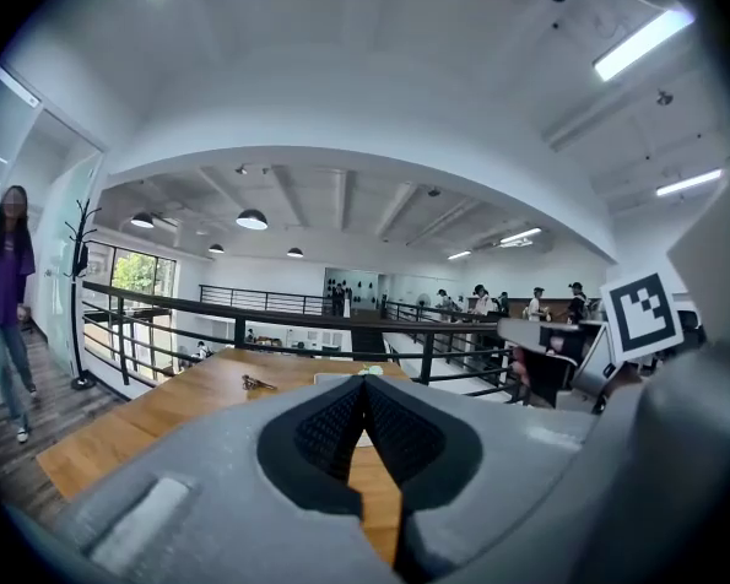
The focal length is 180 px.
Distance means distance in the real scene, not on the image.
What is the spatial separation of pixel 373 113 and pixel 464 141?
89.5cm

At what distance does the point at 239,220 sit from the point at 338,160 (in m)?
2.285

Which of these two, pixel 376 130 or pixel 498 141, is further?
pixel 498 141

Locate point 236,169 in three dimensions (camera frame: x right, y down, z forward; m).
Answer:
(-2.125, -1.982, 2.326)

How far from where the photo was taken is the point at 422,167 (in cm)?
127.1

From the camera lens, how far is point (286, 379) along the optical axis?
73.5 cm

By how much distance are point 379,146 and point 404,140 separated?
241 millimetres

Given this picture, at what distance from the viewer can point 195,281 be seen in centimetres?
560.5

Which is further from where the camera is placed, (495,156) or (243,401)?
(495,156)

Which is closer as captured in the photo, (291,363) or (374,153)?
(291,363)

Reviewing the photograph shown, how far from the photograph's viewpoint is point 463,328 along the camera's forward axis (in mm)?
1332

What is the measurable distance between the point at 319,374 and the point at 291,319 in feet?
1.586

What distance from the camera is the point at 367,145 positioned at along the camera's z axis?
118.6 centimetres

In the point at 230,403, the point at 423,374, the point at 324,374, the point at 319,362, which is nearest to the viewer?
the point at 230,403

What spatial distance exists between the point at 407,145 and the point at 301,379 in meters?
1.768

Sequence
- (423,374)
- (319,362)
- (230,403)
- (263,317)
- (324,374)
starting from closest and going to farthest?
(230,403) < (324,374) < (319,362) < (263,317) < (423,374)

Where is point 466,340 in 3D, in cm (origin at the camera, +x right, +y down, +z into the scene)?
(168.4, 81.7, 279.4)

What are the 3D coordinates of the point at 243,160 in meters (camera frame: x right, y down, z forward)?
(-1.049, -1.121, 1.207)

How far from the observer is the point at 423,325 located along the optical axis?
50.46 inches

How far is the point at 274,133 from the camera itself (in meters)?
1.087

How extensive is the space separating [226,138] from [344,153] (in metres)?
1.027

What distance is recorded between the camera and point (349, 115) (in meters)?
1.171

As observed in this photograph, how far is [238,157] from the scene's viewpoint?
116.6cm
